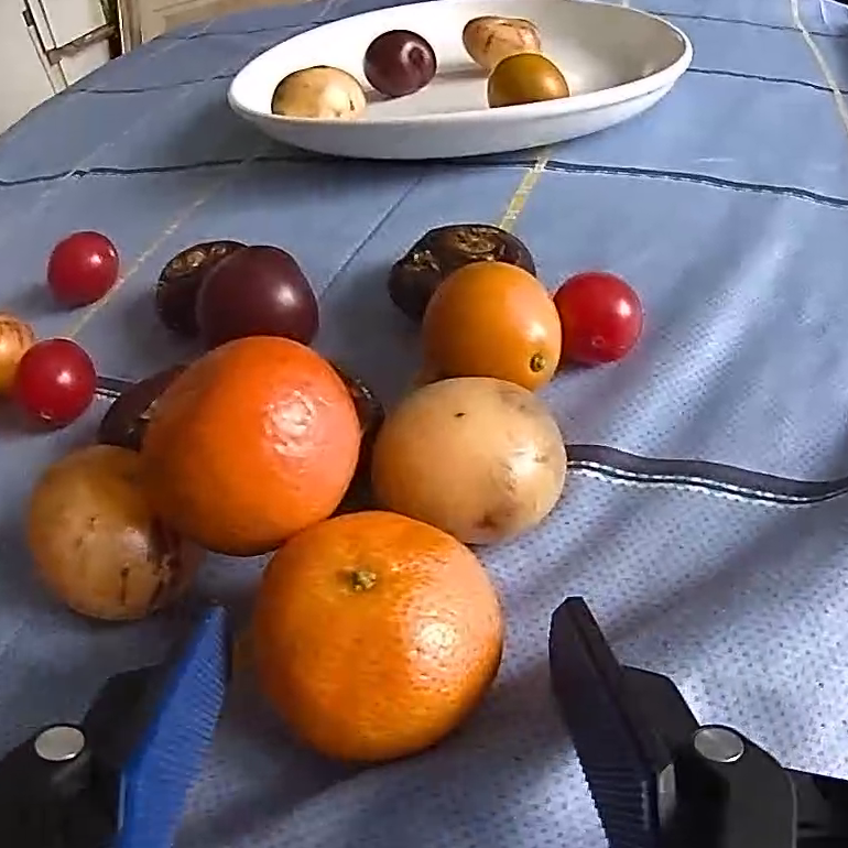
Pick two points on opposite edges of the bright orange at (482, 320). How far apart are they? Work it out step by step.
Physical size ≈ 3.5 cm
Edge pixels: (427, 313), (561, 331)
Apparent size = √((561 - 427)² + (331 - 313)²) = 135 px
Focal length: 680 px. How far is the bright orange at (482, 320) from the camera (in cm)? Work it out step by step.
Depth = focal length · physical size / apparent size = 680 · 3.5 / 135 = 17.6 cm
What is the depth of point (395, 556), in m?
0.114
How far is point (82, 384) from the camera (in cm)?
20.9
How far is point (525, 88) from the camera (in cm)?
26.6
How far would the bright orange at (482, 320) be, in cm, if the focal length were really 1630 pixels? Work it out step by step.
Depth = focal length · physical size / apparent size = 1630 · 3.5 / 135 = 42.3 cm
